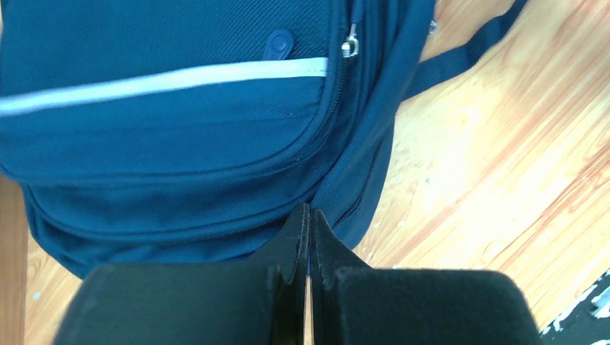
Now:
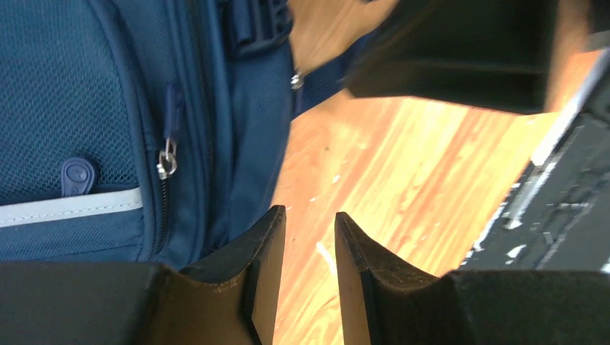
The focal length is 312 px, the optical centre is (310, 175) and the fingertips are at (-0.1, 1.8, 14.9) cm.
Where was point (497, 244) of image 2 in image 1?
[578, 329]
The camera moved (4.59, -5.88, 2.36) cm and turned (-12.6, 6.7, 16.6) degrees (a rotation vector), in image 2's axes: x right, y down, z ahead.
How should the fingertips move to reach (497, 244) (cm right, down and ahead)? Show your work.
Match in image 1: (578, 329)
Lens distortion: small
Corrected for the turn = (578, 329) rotated by (12.6, -6.7, -16.6) degrees = (528, 178)
Parallax in y = 178 − 244 = -66 px
Pixels from centre = 178 − 175 = 3 px
Depth = (focal length × move down − pixels from centre × move ahead) / parallax = (312 × (-5.88) − 3 × 2.36) / (-66) = (-1834.56 − 7.08) / (-66) = -1841.64 / (-66) = 27.9 cm
Right of the camera ≈ 17.0 cm
Down from the camera ≈ 6.3 cm
Offset = (right, down, depth) − fingertips = (17.0, 6.3, 27.9) − (-0.1, 1.8, 14.9) = (17.1, 4.5, 13.0) cm
Is that point where the fingertips would close? no
